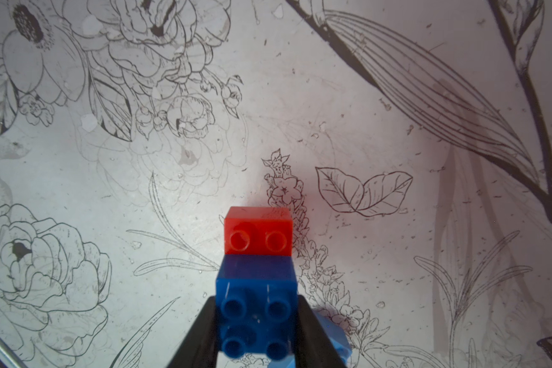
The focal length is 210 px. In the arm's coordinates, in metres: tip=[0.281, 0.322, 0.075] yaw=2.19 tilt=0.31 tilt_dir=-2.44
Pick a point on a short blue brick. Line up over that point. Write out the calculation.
Short blue brick: at (255, 280)
Spot straight below the gripper: (257, 308)
Error right in the picture ≈ -0.001 m
Error up in the picture ≈ 0.019 m
Picture right, in the arm's axes = (cos(yaw), sin(yaw)) = (cos(2.19), sin(2.19)) = (-0.580, 0.814)
Picture up, in the arm's axes = (-sin(yaw), cos(yaw)) = (-0.814, -0.580)
Move = error right × picture right + error up × picture up = -0.001 × (-0.580, 0.814) + 0.019 × (-0.814, -0.580) = (-0.015, -0.012) m
New position = tip + move = (0.281, 0.322) + (-0.015, -0.012) = (0.266, 0.310) m
Distance to move = √((-0.015)² + (-0.012)²) = 0.019 m
Already lined up (within 0.02 m)? 0.019 < 0.02, so yes
